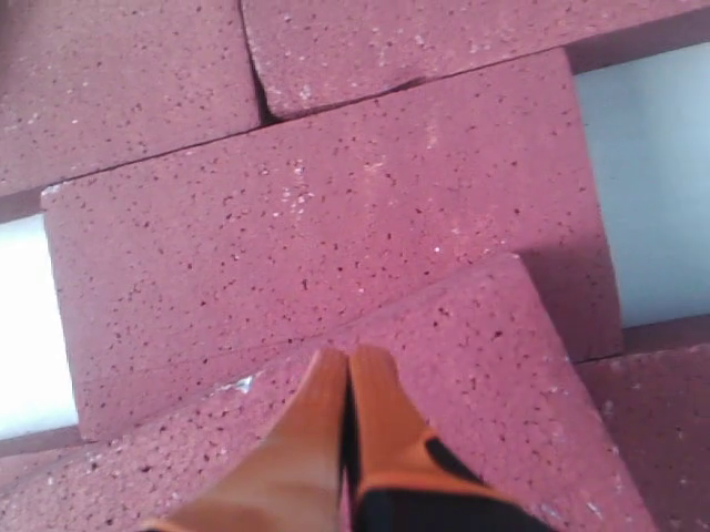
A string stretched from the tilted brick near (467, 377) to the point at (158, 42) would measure 19.4 cm.
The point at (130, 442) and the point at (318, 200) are 11.3 cm apart.
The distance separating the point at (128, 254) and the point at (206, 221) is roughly 4.0 cm.
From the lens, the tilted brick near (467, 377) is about 16.5 cm away.
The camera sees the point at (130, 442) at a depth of 18.7 cm.
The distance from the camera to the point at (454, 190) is 21.6 cm.
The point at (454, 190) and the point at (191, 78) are 12.4 cm apart.
